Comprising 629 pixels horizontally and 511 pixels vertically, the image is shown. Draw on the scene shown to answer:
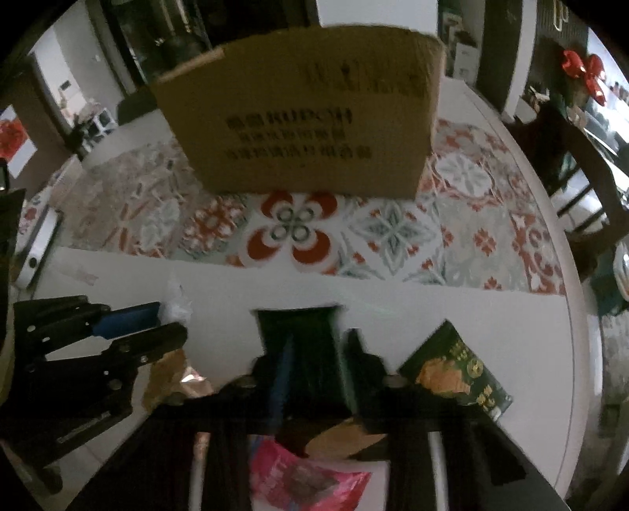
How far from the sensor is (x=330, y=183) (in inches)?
8.45

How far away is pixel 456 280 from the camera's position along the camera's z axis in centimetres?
17.4

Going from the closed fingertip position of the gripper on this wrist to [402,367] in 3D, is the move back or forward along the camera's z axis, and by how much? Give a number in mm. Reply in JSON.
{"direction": "forward", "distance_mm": 21}

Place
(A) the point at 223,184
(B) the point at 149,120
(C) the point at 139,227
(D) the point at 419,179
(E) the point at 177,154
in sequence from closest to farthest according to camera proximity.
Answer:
(D) the point at 419,179, (A) the point at 223,184, (C) the point at 139,227, (E) the point at 177,154, (B) the point at 149,120

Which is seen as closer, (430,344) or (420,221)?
(430,344)

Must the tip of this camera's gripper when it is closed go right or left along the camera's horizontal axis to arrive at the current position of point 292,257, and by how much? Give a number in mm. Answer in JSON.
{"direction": "left", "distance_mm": 23}

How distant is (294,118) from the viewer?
155 millimetres

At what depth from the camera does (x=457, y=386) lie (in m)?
0.127

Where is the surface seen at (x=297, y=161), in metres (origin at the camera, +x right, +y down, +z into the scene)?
(-0.018, -0.095, 0.195)

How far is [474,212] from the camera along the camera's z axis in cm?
20.2

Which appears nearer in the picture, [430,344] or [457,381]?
[457,381]

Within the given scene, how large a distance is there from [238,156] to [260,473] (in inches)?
10.04

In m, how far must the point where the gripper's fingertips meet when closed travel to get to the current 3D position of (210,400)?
0.072

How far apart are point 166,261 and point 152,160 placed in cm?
28.2

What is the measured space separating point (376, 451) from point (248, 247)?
0.639ft

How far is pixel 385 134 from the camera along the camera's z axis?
15.3 centimetres

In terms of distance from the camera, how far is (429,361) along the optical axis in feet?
0.467

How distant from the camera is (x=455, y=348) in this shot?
14.3cm

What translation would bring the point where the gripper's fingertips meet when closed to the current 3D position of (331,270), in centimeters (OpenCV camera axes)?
(0.9, -3.7, 6.3)

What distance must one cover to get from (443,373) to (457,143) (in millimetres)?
291

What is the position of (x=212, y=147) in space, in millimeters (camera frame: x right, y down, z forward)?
(-98, -114, 188)

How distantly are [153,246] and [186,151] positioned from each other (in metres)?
0.117

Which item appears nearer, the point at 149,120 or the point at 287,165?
the point at 287,165

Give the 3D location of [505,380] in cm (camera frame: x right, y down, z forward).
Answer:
(14.4, 8.4, 13.0)

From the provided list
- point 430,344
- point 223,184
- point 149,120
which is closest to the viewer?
point 430,344

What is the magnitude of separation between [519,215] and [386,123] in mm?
185

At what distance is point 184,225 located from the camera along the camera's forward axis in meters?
0.242
